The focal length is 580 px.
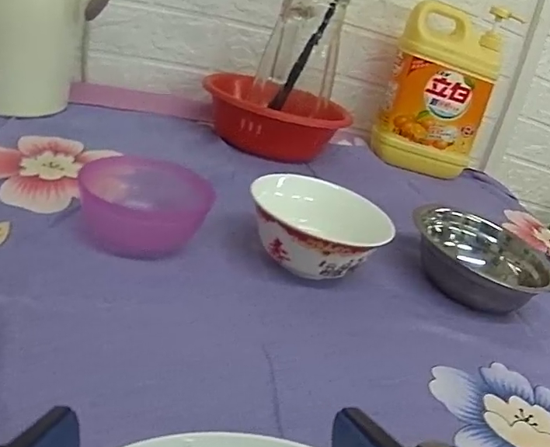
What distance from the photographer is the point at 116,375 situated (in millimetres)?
289

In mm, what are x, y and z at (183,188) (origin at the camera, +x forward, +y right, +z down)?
(443, -70, -27)

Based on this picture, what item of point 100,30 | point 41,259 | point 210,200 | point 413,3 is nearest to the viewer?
point 41,259

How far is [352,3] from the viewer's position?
776 mm

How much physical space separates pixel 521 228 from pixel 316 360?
474 millimetres

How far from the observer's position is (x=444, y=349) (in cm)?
40.2

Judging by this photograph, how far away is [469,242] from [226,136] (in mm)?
302

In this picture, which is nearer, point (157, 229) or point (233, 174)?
point (157, 229)

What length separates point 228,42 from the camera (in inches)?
29.98

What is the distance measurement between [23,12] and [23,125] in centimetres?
12.4

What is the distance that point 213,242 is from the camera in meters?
0.451

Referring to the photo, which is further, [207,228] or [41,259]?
[207,228]

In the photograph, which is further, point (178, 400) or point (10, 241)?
point (10, 241)

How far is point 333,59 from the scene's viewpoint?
649 millimetres

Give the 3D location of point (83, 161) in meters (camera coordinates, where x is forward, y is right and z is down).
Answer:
(0.521, -0.178, -0.061)

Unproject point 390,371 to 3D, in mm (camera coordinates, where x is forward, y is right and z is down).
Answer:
(362, 76, 94)

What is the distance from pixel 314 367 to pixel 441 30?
0.585 metres

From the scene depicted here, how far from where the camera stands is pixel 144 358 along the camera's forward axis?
307mm

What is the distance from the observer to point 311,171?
2.207 ft

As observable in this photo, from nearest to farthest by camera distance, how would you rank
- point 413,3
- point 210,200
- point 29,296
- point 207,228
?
point 29,296 → point 210,200 → point 207,228 → point 413,3

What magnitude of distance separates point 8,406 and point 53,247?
0.154 metres

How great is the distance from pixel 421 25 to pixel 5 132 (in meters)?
0.526

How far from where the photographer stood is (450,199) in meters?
0.727
